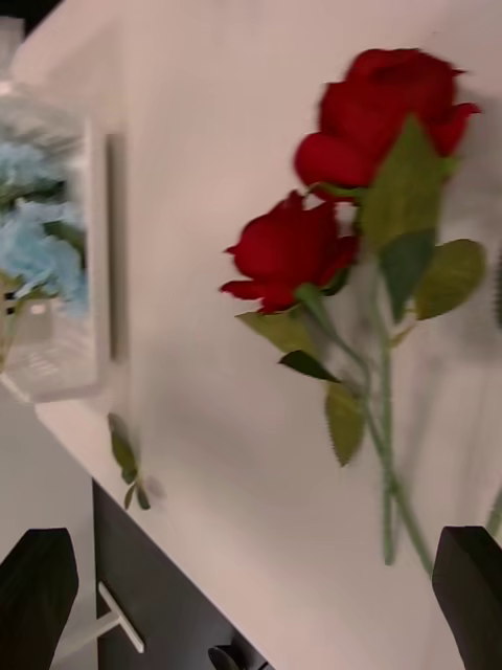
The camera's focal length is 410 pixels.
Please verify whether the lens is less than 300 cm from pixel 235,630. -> Yes
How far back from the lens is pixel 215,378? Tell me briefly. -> Maybe 41.6 cm.
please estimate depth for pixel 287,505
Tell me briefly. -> Roughly 36.1 cm from the viewpoint.
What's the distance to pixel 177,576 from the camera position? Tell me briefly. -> Around 206.0 cm.
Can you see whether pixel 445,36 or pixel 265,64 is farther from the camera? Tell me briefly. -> Looks like pixel 265,64.
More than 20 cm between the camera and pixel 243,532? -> Yes
